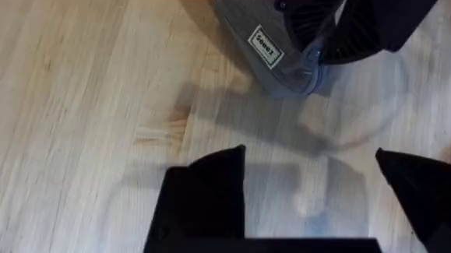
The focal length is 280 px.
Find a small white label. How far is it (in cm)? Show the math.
Pixel: (270, 53)
Endpoints: (253, 33), (278, 62)
Size in the image = sqrt((278 - 253)**2 + (62 - 33)**2) = 38 px
Physical size ~ 3.7 cm
Depth = focal length * physical size / size in the image = 280 * 3.7 / 38 = 27.3 cm
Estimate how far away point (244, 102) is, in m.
0.297
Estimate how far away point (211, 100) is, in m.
0.294
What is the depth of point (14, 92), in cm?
27.8
